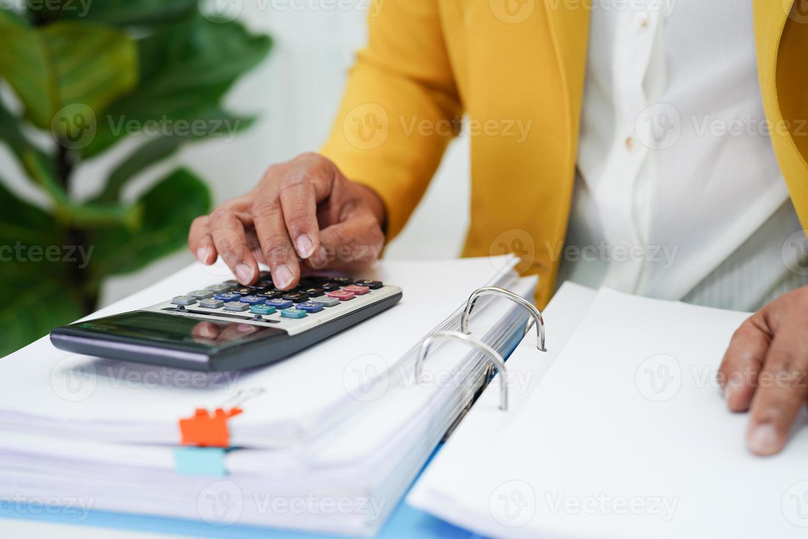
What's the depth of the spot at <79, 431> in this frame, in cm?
About 45.7cm
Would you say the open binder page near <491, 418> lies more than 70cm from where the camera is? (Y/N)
N
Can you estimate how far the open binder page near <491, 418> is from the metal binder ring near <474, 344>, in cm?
About 4.0cm
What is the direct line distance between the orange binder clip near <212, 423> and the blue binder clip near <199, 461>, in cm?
About 2.0cm
